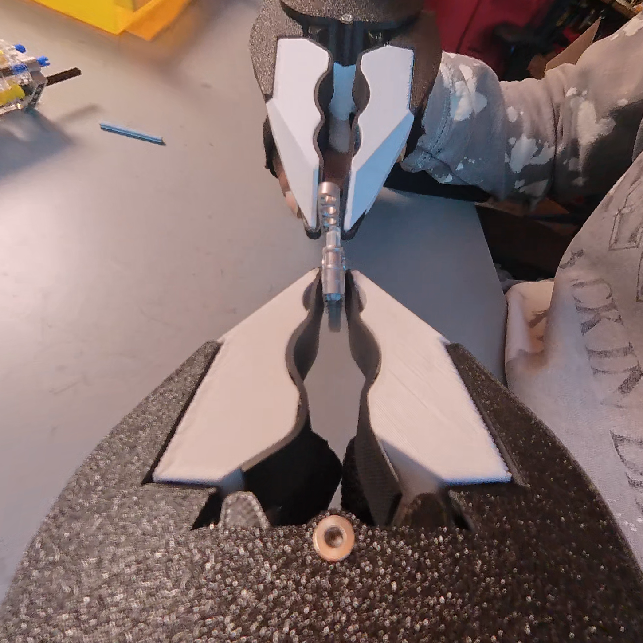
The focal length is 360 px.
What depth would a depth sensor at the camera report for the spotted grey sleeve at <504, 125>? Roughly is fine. 0.29 metres
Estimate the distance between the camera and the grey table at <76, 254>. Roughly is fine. 0.20 metres
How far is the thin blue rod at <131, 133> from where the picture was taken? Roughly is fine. 0.26 metres
